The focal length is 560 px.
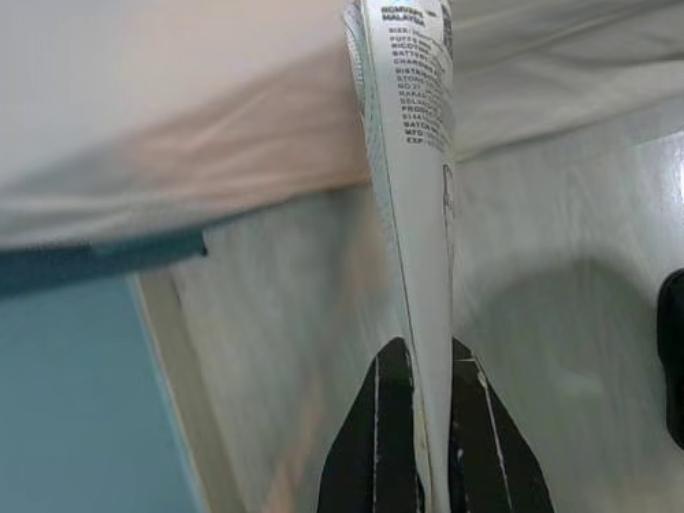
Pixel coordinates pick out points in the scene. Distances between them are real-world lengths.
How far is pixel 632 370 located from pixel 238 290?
524 millimetres

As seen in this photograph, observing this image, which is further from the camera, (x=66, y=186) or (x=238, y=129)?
(x=66, y=186)

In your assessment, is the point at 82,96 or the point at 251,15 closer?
the point at 251,15

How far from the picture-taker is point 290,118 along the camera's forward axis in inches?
11.81

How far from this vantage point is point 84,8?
30.4cm

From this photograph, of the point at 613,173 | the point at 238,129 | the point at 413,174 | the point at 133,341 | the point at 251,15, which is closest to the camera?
the point at 413,174

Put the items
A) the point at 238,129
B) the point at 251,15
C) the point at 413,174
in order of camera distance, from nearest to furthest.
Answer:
1. the point at 413,174
2. the point at 251,15
3. the point at 238,129

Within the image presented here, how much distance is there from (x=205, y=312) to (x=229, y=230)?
0.429 ft

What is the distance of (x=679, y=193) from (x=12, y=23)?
60.2cm

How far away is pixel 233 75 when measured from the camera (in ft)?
0.912

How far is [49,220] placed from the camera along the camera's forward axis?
0.414m

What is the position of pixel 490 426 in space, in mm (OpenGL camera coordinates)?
(20, -23, -75)

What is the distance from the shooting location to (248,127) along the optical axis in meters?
0.308

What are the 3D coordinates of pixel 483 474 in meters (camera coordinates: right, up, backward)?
(0.018, -0.027, -0.069)

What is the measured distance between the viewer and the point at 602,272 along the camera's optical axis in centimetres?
61.1

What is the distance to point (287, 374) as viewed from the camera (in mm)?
798

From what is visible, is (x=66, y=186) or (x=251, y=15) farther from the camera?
(x=66, y=186)

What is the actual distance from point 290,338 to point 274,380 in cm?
7.1

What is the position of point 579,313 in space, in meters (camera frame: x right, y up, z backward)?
(0.273, -0.066, -0.626)

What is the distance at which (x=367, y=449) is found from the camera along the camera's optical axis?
2.93 inches

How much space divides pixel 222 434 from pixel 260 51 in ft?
2.281

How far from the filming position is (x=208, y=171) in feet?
1.169

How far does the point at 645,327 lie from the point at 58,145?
584 mm
